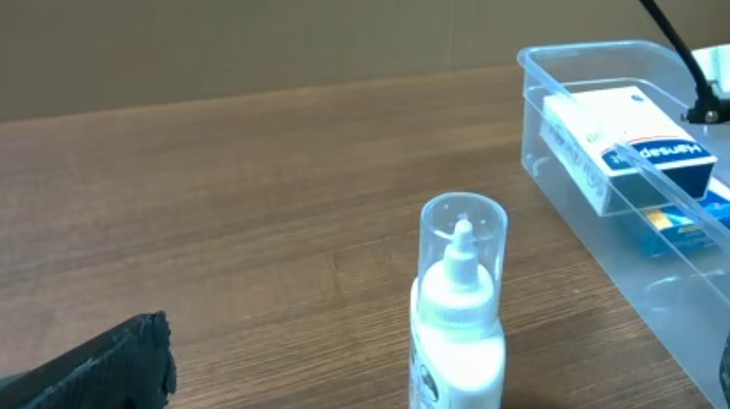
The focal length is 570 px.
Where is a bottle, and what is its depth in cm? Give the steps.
Location: (462, 226)
Edges: (410, 323), (499, 325)
Apparent size = sqrt((499 - 410)^2 + (325 - 323)^2) = 89 px
Actual size: about 3.0 cm
Depth = focal length * actual size / apparent size = 570 * 3.0 / 89 = 19.2 cm
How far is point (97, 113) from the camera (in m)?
0.547
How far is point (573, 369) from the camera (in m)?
0.308
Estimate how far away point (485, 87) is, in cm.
62.9
